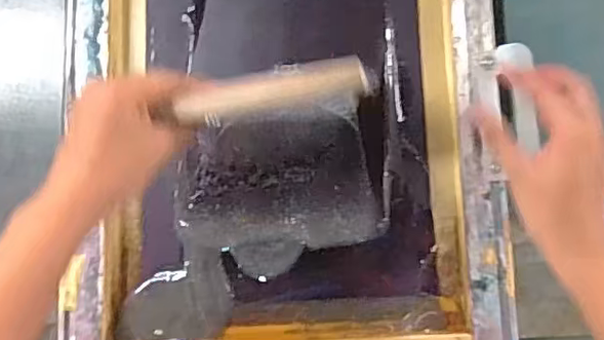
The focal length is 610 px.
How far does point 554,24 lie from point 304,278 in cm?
46.5

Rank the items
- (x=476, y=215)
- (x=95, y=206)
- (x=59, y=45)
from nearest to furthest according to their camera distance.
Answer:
(x=95, y=206)
(x=476, y=215)
(x=59, y=45)

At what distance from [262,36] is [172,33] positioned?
0.087 meters

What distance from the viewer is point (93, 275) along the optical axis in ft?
1.895

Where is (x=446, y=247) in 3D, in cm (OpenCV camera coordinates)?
(13.6, 7.0, 56.9)

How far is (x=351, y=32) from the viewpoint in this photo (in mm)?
582

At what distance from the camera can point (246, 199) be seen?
58.8 cm

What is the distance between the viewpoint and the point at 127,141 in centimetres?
43.6

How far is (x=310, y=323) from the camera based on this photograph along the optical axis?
57.8cm

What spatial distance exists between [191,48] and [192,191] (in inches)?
5.40

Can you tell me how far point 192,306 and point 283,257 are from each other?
91 mm

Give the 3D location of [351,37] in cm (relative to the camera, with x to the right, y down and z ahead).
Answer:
(4.9, -12.9, 58.1)

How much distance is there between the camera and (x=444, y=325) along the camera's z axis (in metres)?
0.567

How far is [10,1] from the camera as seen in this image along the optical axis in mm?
612

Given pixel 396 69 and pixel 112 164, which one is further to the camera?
pixel 396 69

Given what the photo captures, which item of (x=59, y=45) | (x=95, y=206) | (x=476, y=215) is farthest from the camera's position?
(x=59, y=45)

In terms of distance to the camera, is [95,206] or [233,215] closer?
[95,206]

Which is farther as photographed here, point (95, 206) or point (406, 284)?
point (406, 284)

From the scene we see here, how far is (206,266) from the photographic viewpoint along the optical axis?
0.586 m

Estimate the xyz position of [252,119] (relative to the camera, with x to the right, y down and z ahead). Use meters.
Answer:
(-0.045, -0.049, 0.587)

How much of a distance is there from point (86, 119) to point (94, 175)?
0.038 metres

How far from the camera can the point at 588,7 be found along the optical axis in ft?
2.306

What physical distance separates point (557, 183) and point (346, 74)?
16.9cm
